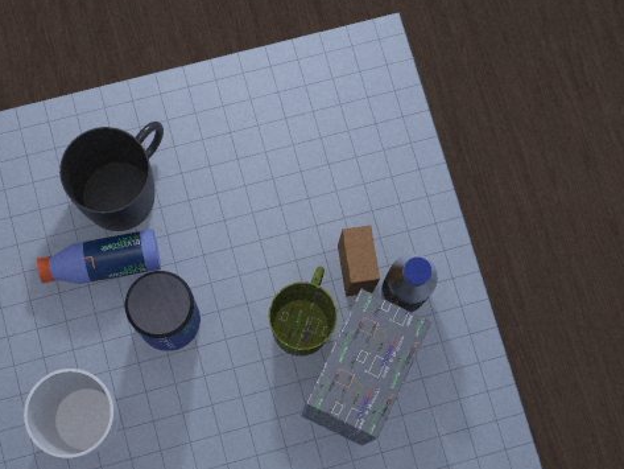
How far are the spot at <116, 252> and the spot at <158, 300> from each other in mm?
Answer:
107 millimeters
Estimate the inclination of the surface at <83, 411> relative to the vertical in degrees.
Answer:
90°
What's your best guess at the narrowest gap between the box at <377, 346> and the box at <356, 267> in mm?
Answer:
24 millimeters
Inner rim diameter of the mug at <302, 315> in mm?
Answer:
72 millimeters
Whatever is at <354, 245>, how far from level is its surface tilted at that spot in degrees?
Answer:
0°
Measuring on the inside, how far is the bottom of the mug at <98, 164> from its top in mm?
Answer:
102 millimeters
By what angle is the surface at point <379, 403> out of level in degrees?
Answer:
0°
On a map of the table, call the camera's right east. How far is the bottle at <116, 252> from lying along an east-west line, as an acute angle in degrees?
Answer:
11°
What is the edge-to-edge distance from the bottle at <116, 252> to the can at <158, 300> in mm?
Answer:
20 millimeters
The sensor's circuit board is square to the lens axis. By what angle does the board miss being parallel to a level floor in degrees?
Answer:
14°
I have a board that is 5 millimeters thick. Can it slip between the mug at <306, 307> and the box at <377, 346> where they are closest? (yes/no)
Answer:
yes
